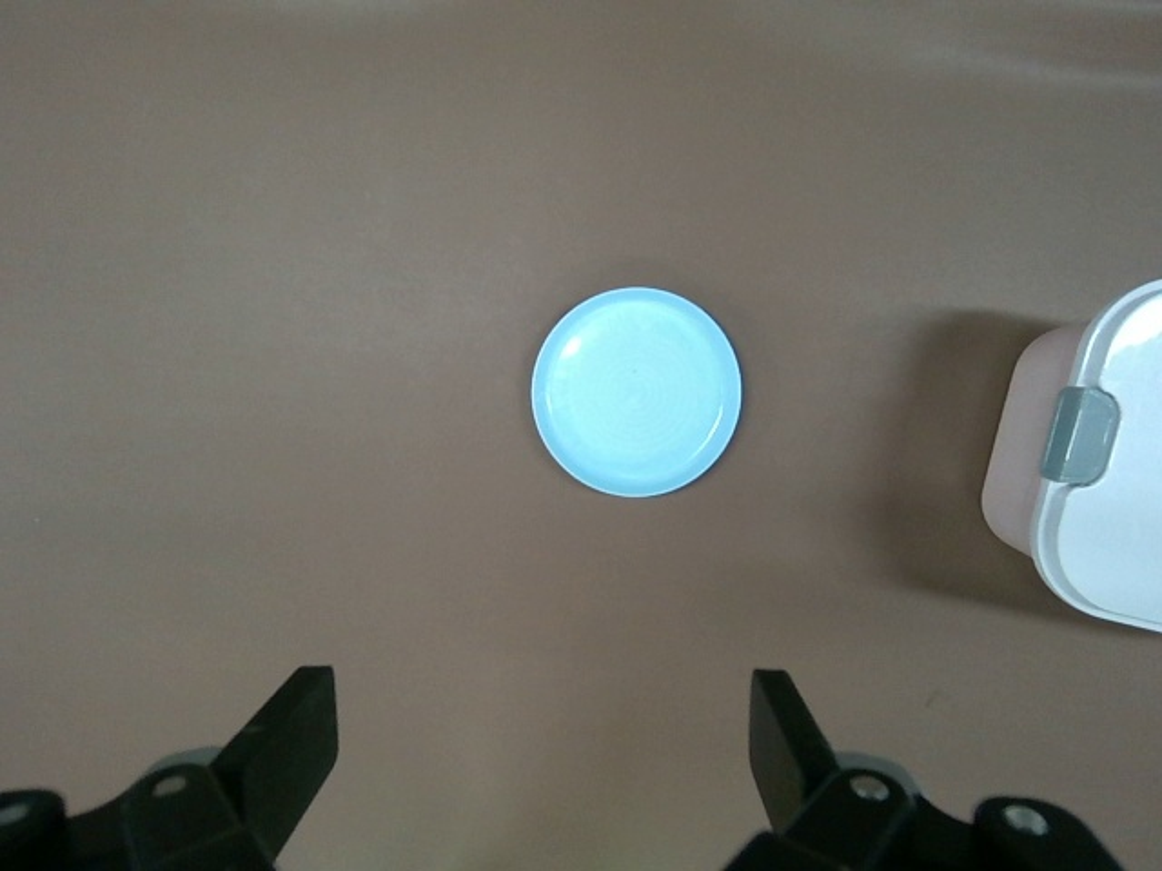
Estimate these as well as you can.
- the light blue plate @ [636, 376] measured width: 7in
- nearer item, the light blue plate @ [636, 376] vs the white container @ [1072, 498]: the white container
